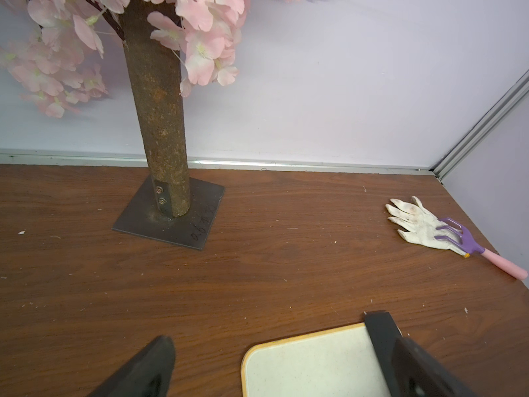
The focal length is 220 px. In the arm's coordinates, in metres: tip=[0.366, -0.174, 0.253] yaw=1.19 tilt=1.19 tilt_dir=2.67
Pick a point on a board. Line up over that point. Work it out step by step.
Board: pixel (314, 364)
Where the gripper would land: (238, 390)
Offset right in the image ≈ 0.099 m
Offset up in the image ≈ 0.028 m
Image right, in the arm's axes = (cos(yaw), sin(yaw)) = (cos(1.19), sin(1.19)) = (0.372, 0.928)
Image up, in the arm's axes = (-sin(yaw), cos(yaw)) = (-0.928, 0.372)
Move = offset right · image right + offset up · image up = 0.099 · (0.372, 0.928) + 0.028 · (-0.928, 0.372) = (0.011, 0.102) m
New position = tip + move = (0.366, -0.174) + (0.011, 0.102) = (0.377, -0.072) m
Distance to move = √(0.011² + 0.102²) = 0.103 m
Lined up to begin with (within 0.02 m)? 0.103 ≥ 0.02, so no
